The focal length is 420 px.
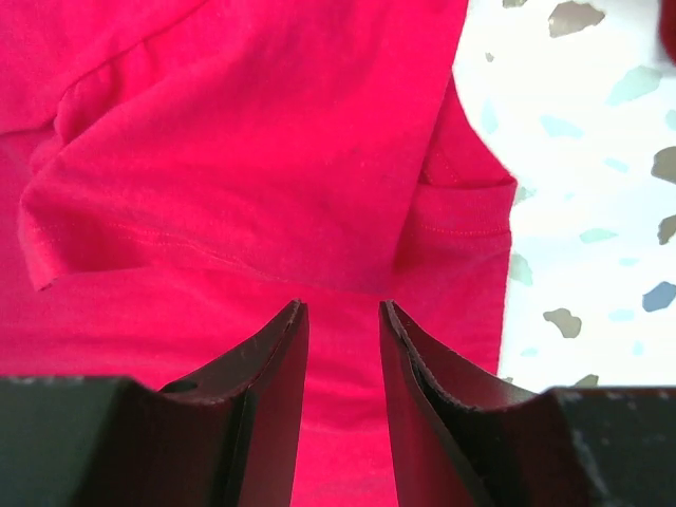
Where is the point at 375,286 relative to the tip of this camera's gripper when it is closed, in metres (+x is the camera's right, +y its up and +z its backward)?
(0.015, 0.006, -0.040)

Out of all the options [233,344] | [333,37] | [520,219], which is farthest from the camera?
[233,344]

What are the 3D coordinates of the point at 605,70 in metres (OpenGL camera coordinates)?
(0.101, 0.074, -0.160)

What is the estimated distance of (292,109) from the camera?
173mm

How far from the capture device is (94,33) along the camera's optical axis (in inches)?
6.98

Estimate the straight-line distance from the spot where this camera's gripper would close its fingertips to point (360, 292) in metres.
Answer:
0.041

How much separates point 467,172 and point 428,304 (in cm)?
6.4

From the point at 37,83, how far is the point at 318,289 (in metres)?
0.160

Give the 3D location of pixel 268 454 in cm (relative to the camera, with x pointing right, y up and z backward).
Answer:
(-1.4, -3.6, -7.7)

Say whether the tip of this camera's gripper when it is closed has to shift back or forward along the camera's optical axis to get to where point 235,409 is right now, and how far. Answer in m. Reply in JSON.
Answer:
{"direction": "back", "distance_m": 0.094}

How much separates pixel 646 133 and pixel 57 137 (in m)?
0.253

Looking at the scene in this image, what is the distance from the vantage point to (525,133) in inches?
6.77

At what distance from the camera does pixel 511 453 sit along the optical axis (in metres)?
0.041

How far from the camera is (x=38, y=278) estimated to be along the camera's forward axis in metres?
0.176

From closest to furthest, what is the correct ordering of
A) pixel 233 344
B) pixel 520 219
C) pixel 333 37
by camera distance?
1. pixel 333 37
2. pixel 520 219
3. pixel 233 344

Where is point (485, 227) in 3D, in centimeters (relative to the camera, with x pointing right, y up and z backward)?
(5.9, 1.4, -17.5)

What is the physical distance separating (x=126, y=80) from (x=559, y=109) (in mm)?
184

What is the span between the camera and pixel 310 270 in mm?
186

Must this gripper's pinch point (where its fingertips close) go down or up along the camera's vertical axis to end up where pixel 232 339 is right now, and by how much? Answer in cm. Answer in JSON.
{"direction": "down", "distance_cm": 2.5}

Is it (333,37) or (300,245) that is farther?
(300,245)

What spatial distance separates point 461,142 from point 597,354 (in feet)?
0.397

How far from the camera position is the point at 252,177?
18.7 centimetres

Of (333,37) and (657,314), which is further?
(657,314)

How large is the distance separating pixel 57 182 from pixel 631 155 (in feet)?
0.788

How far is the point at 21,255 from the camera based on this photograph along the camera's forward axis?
0.228 meters

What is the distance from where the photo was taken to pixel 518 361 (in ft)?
0.672
